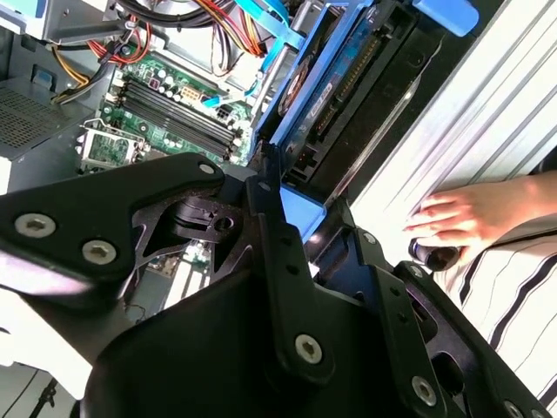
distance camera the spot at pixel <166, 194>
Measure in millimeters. roughly 91 mm
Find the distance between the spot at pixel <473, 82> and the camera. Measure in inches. roughly 15.8 in
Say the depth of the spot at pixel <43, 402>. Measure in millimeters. roughly 1382 mm
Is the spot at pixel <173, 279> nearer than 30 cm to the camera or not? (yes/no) no
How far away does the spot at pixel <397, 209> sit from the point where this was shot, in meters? roughly 0.489 m
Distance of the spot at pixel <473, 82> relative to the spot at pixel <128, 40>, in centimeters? roughly 38.9 cm
